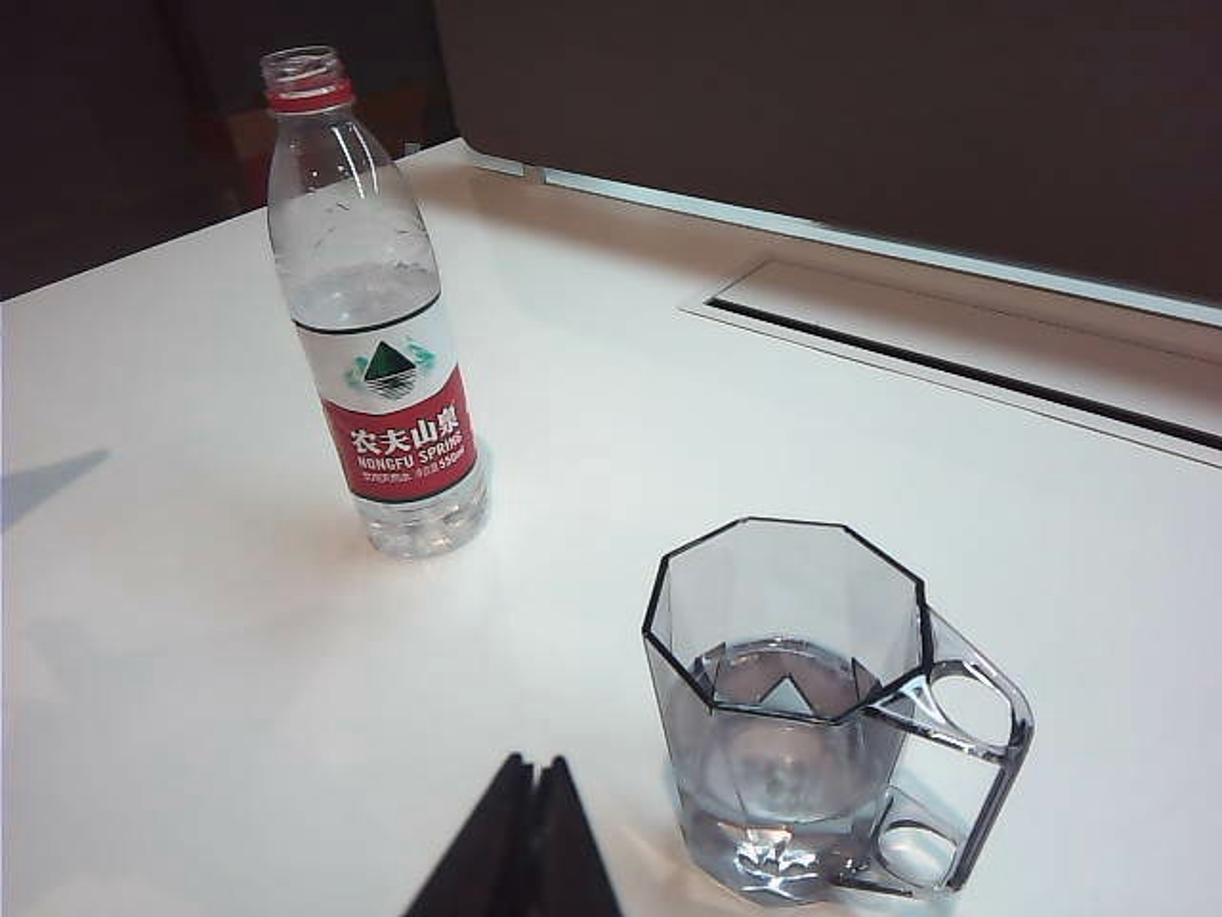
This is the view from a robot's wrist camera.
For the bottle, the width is 6.2cm.
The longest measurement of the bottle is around 22.6cm.
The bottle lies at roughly 33.9cm from the camera.
